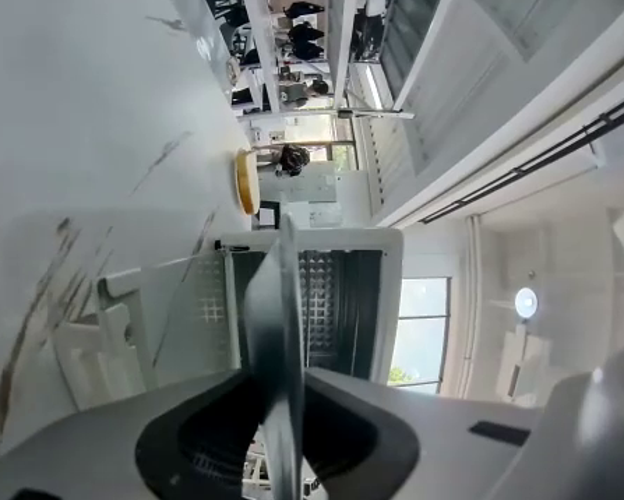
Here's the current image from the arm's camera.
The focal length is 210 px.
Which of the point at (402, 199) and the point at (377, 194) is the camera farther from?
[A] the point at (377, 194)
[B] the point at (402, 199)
A
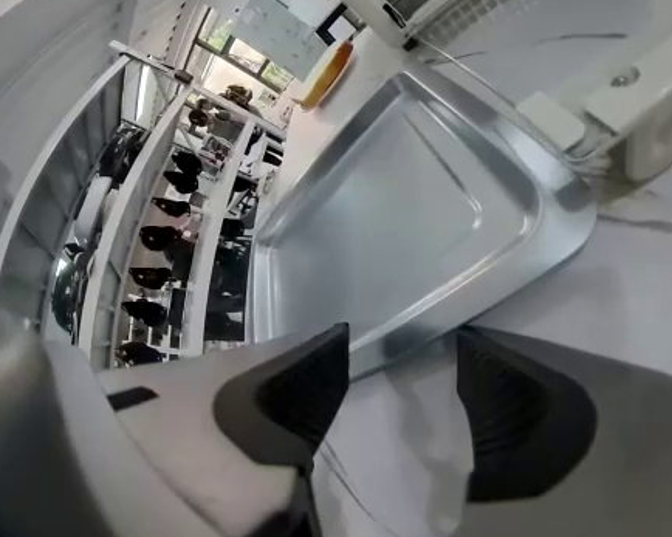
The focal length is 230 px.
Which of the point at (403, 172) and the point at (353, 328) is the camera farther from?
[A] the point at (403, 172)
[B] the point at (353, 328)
B
